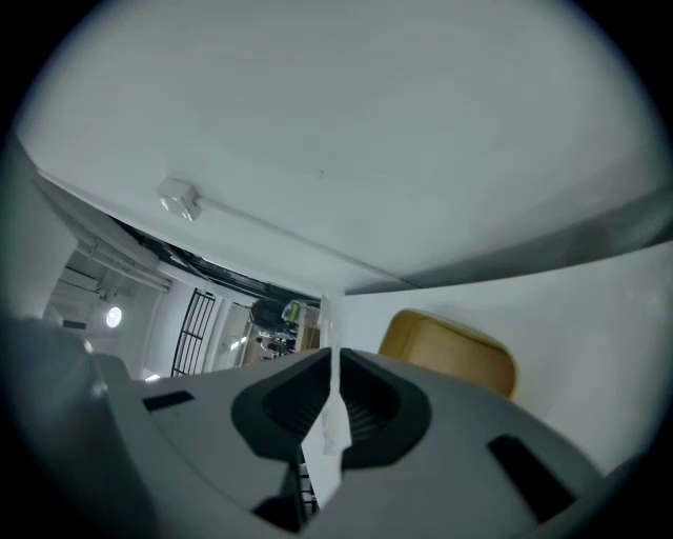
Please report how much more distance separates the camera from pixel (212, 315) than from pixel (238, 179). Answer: 3696 millimeters
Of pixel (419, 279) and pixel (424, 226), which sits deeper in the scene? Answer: pixel (419, 279)
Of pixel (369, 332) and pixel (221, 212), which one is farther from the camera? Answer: pixel (369, 332)
